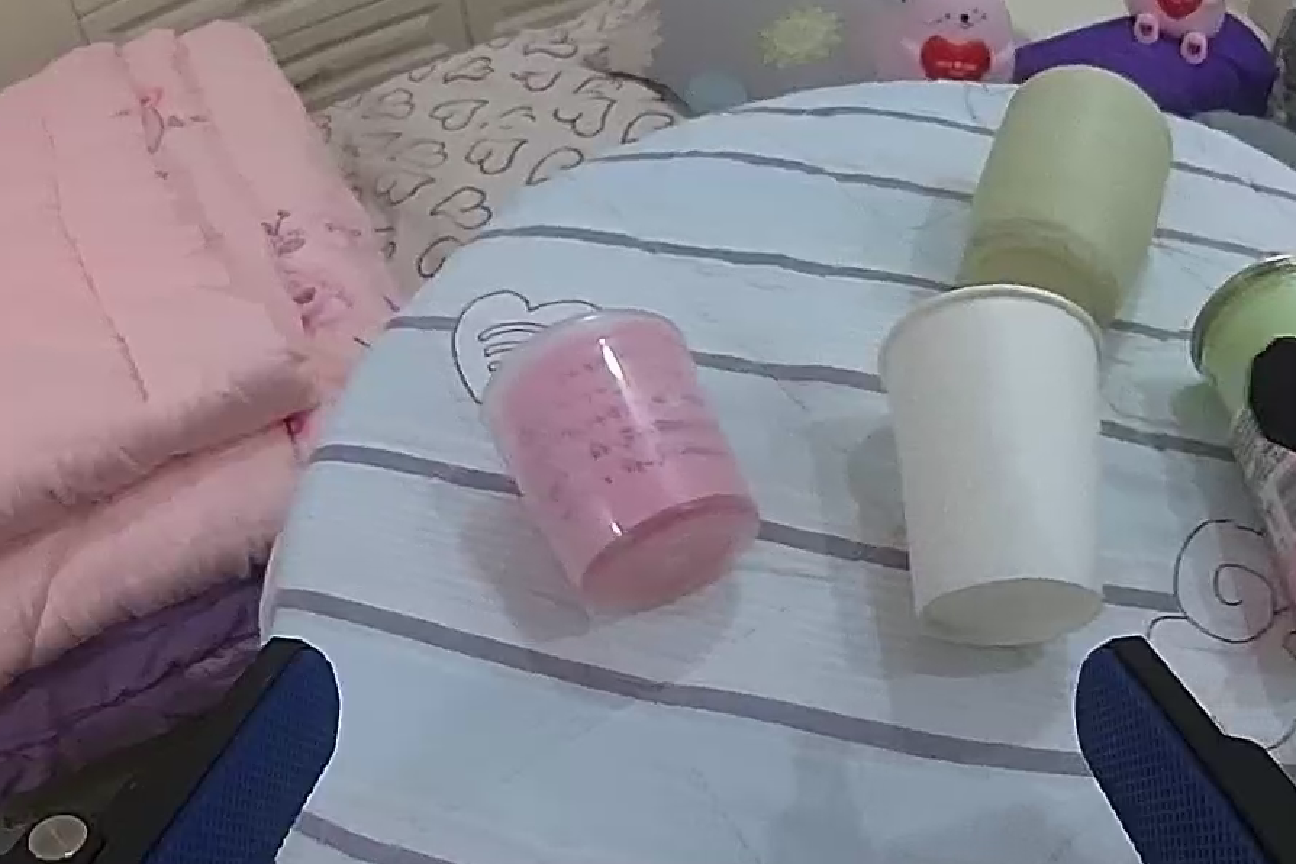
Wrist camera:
**Question:** In image pixels, stepping by dx = x of the pale green cup seen at (x=1077, y=189) minus x of the pink cup seen at (x=621, y=451) moves you which way, left or right? Format: JSON
**Answer:** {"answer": "right"}

**Question:** If someone who confuses left with right were asked to point at the object on the left here, which would they point at, the pale green cup seen at (x=1077, y=189) or the pink cup seen at (x=621, y=451)? Format: JSON
**Answer:** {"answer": "the pale green cup"}

